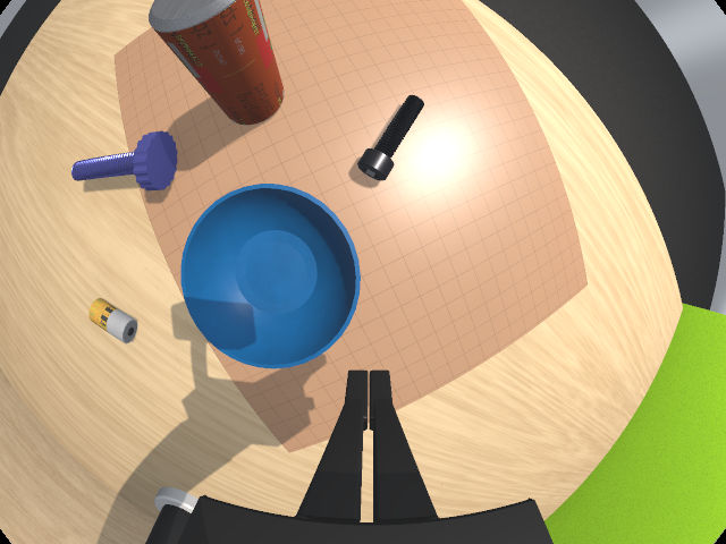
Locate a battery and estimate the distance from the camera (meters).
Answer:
[112, 320], 0.176 meters

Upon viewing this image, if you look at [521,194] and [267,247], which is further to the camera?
[521,194]

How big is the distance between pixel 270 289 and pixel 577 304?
334 mm

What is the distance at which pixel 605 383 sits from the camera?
294 millimetres

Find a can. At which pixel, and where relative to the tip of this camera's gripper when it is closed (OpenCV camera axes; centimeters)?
[224, 52], offset (-7.2, -16.5, -4.8)

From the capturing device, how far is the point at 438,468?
26.6 centimetres

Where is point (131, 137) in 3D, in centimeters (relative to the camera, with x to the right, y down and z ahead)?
(-22.1, -12.8, 17.6)

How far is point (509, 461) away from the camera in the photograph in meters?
0.284

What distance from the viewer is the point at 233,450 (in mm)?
231

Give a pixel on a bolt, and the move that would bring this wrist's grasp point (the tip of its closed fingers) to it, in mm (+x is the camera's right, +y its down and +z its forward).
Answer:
[390,141], offset (18, -155, 49)

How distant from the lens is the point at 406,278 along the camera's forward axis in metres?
0.226

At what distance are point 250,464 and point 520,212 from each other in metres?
0.384

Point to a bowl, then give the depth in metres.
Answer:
(270,275), 0.208 metres

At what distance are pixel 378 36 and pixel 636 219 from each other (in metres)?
0.425

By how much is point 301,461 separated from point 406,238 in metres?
0.251

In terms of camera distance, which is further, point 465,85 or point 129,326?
point 465,85

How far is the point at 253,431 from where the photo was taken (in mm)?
230

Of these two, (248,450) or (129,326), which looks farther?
(248,450)

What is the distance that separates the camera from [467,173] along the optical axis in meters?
0.221

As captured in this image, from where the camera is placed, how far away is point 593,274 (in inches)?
10.18

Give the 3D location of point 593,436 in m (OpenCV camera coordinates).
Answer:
(0.424, 0.303, 0.316)
